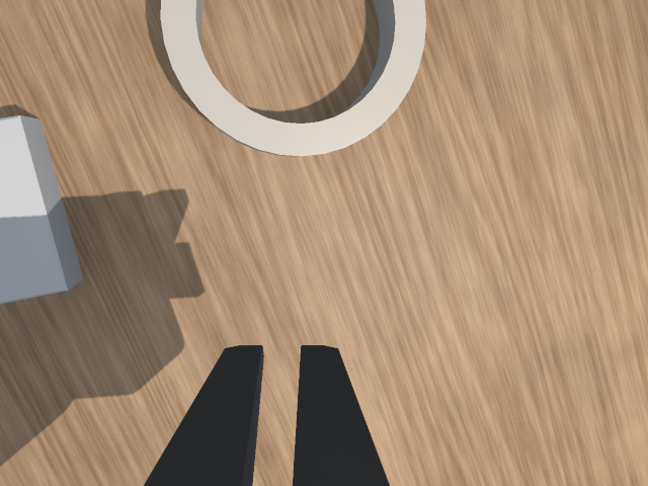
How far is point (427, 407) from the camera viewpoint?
0.848ft

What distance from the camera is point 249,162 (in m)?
0.227

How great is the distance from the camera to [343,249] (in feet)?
0.785

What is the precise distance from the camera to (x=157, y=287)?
229 millimetres

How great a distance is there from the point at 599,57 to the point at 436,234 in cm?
11.2

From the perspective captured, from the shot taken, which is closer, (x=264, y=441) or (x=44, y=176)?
(x=44, y=176)

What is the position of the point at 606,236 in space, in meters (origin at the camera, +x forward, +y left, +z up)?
(0.258, -0.140, 0.003)

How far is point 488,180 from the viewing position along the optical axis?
24.4cm

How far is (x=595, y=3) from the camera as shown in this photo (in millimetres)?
239

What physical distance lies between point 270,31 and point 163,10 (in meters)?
0.047

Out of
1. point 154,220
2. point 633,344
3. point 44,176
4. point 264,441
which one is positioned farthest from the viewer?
point 633,344

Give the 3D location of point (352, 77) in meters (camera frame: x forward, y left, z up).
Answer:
(0.228, -0.013, 0.072)

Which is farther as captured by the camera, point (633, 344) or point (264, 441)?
point (633, 344)

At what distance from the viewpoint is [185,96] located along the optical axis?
0.219 m

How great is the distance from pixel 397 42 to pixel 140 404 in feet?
0.629

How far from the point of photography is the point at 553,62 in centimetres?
24.0

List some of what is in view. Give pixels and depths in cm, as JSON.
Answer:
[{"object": "box", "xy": [31, 217], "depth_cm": 19.7}]

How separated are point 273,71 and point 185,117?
4.2 cm
